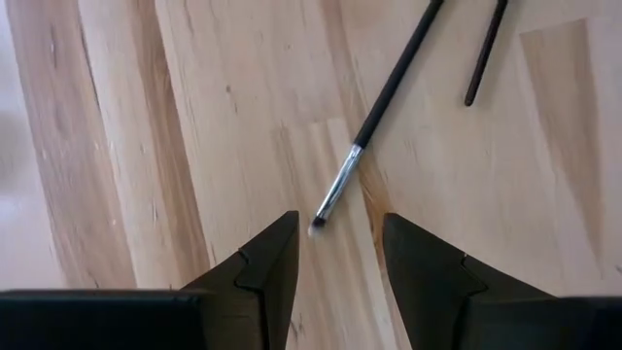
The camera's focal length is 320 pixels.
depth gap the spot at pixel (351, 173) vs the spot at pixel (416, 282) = 3.4 in.
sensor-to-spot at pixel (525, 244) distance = 6.1 in.
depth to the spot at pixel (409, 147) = 6.3 in.
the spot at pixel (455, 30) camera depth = 6.3 in.
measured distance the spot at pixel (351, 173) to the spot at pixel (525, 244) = 3.7 in.
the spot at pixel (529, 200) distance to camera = 6.1 in.
